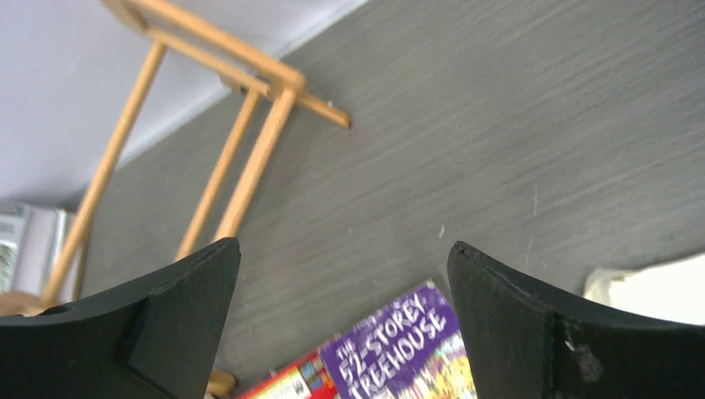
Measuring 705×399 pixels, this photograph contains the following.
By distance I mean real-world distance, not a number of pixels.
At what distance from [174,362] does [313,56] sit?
1.471ft

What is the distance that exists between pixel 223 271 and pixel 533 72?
1.190 ft

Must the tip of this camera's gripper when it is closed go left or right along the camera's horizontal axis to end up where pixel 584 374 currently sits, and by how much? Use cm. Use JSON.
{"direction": "right", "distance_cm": 4.5}

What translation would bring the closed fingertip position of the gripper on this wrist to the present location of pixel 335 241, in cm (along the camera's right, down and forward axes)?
(-1.2, 2.5, 26.6)

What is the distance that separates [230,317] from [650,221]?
45.3 cm

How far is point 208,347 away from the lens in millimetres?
120

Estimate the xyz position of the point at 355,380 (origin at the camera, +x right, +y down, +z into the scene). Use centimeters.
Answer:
(0.7, 16.3, 33.2)

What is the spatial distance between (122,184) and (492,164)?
0.564 metres

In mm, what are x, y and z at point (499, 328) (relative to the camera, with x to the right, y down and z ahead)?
(42, 34, 98)

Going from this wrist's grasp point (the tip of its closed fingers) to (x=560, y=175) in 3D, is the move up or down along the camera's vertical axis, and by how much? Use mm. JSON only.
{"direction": "up", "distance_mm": 45}

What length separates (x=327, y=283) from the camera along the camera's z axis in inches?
16.14

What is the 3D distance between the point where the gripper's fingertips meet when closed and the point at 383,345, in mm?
220

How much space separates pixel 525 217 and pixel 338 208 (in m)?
0.198

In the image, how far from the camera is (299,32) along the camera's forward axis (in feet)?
1.624

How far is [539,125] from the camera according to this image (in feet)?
1.147

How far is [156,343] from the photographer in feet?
0.287

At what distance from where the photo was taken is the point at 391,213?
0.395 m

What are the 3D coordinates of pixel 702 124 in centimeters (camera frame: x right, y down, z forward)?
(29.8, -6.7, 29.9)

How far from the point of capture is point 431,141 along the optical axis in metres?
0.391

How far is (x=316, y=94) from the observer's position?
0.463 meters

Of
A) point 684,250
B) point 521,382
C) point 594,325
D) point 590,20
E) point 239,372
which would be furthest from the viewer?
point 239,372

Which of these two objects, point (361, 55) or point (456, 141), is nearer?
point (456, 141)

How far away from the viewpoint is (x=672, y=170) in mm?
301

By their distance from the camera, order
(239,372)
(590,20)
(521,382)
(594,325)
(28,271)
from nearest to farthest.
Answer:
(594,325)
(521,382)
(590,20)
(239,372)
(28,271)

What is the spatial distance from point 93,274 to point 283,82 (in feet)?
1.576

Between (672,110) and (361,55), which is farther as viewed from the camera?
(361,55)

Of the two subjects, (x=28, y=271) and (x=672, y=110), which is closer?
(x=672, y=110)
